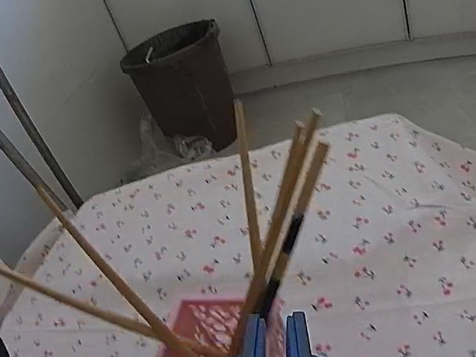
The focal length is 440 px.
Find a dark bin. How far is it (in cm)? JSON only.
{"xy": [177, 70], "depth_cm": 95.1}
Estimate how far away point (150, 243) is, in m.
0.51
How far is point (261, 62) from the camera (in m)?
1.23
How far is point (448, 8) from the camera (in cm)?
105.9
